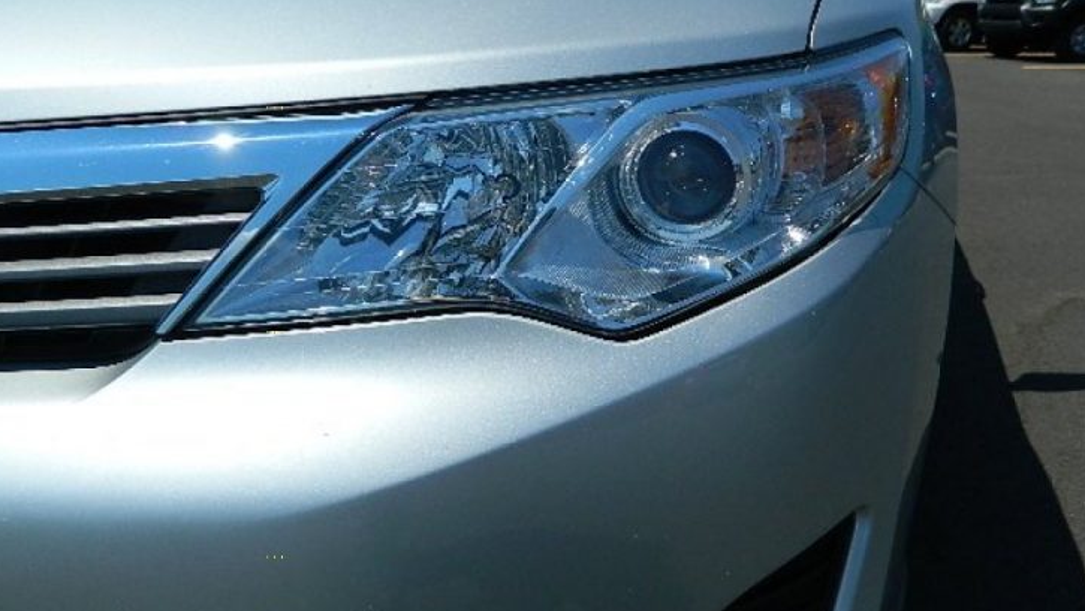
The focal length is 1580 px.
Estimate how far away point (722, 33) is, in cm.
148.0
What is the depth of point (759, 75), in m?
1.481
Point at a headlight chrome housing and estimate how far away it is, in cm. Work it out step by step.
Pixel: (587, 199)
Endpoints: (198, 319), (904, 134)
Size in the image = √((904 - 198)² + (319 - 134)²) = 730 px
True size ≈ 67.0 cm
Distance from the camera = focal length × true size / size in the image = 1580 × 67.0 / 730 = 145.0 cm
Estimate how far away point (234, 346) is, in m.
1.408
